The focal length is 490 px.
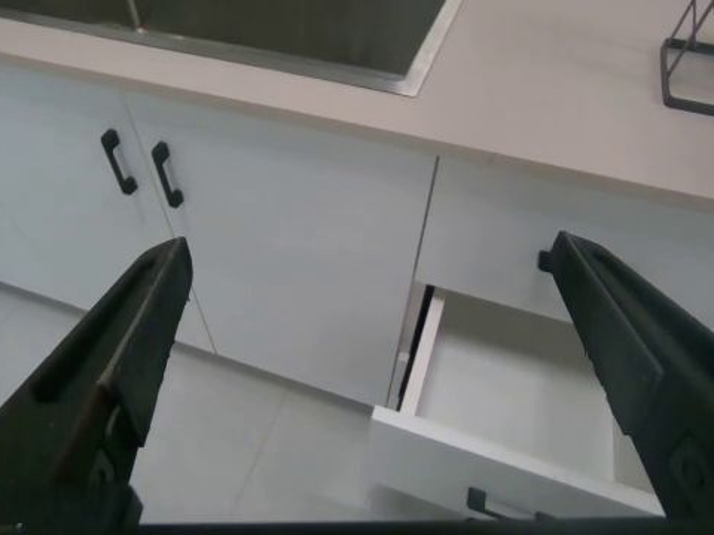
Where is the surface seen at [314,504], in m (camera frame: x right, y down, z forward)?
(-0.090, 0.481, 0.994)

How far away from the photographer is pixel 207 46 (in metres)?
0.594

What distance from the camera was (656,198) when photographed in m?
0.470

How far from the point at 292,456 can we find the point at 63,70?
82.4 centimetres

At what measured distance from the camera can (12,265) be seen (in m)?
1.035

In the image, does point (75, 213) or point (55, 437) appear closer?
point (55, 437)

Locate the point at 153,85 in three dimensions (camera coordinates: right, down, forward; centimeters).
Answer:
(-22.9, -20.4, 54.0)

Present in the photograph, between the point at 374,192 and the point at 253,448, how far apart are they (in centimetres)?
71.3

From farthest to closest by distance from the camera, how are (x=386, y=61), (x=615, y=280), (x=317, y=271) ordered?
(x=317, y=271)
(x=386, y=61)
(x=615, y=280)

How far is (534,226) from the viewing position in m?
0.552

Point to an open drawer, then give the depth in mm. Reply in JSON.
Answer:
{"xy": [516, 388], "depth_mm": 781}

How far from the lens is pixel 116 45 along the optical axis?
589mm

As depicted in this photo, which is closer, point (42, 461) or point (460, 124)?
point (42, 461)

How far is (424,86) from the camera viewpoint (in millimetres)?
560

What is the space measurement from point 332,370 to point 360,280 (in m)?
0.299

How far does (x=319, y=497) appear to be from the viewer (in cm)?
100.2

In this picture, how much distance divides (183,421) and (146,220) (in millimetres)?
521

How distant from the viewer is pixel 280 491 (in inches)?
39.55
